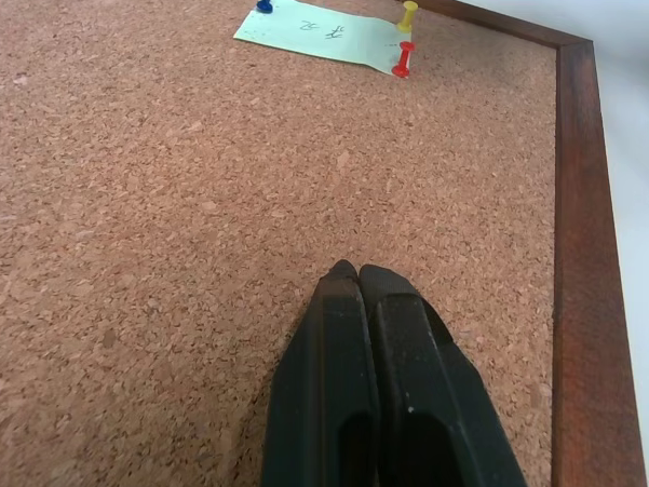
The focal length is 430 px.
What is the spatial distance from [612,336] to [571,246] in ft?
0.097

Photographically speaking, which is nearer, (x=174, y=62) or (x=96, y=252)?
(x=96, y=252)

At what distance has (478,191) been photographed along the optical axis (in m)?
0.139

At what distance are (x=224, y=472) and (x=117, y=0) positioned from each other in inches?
7.70

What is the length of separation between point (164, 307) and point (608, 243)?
12.9cm

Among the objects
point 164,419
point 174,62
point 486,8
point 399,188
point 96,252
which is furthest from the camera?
point 486,8

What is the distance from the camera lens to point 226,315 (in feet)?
0.322

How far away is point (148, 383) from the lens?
8.6 cm

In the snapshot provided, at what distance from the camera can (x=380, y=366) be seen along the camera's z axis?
6.5 cm

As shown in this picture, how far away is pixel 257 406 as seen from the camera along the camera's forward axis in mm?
87

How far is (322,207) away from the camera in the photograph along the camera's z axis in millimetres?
124

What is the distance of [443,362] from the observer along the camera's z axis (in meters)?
0.068

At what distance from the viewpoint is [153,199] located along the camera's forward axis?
0.117 metres

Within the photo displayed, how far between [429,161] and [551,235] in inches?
1.76

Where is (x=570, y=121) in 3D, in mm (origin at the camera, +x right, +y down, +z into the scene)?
(101, -50, 174)

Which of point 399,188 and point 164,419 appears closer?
point 164,419

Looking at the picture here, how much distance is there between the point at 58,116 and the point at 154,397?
0.098 m

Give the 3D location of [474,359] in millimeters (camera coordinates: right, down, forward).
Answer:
(35, 27, 101)

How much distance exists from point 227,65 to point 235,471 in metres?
0.141

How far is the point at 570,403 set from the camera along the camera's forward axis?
3.81 inches

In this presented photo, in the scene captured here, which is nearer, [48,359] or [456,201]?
[48,359]

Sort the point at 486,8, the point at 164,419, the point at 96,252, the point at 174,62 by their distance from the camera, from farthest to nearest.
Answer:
the point at 486,8 → the point at 174,62 → the point at 96,252 → the point at 164,419

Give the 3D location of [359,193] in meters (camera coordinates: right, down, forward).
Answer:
(0.010, -0.015, 0.130)
